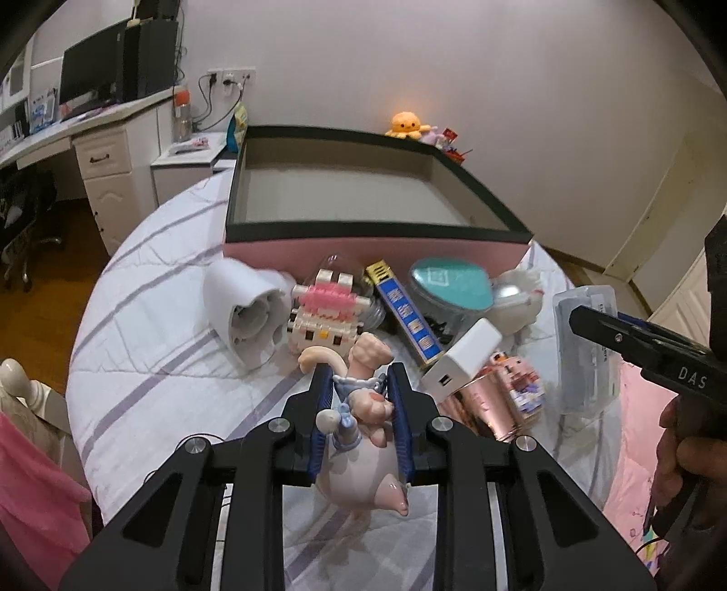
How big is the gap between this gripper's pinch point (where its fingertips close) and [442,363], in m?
0.06

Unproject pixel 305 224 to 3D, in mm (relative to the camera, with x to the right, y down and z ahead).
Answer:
(-32, -47, 168)

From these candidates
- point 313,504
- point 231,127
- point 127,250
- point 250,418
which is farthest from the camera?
point 231,127

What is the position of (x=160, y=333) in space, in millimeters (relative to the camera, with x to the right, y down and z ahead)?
(-130, 22, 151)

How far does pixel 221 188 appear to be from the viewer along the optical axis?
10.95 inches

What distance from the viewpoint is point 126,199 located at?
0.79 metres

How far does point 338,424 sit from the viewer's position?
0.267 feet

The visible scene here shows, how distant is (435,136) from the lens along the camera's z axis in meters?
1.12

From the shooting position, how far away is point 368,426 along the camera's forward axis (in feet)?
0.30

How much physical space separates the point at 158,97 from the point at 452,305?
4.355 feet

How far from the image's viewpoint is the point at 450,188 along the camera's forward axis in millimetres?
358

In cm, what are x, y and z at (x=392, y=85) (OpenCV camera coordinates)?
(17.2, -103.2, 105.6)

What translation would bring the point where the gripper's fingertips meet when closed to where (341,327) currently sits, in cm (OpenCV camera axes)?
(-0.8, -1.9, 2.4)

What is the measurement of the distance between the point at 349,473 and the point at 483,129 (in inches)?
66.41

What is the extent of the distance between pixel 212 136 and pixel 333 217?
123.7cm

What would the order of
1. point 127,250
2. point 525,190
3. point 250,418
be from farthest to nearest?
point 525,190 > point 127,250 > point 250,418

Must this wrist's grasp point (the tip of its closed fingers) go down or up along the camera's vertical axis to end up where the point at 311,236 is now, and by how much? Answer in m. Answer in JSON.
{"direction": "up", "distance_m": 0.075}

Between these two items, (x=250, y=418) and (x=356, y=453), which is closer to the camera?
(x=356, y=453)

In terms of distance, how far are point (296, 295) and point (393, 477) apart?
10.5 cm

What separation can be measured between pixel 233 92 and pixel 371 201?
1244 millimetres

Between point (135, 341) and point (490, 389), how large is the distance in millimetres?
222

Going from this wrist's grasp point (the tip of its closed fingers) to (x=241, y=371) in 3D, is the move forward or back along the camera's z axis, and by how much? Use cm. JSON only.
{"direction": "forward", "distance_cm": 2.1}

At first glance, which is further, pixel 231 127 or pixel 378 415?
pixel 231 127

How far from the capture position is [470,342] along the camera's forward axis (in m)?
0.16

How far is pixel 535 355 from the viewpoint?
21.2cm

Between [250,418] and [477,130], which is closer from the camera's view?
[250,418]

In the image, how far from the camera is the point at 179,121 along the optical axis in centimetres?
91.4
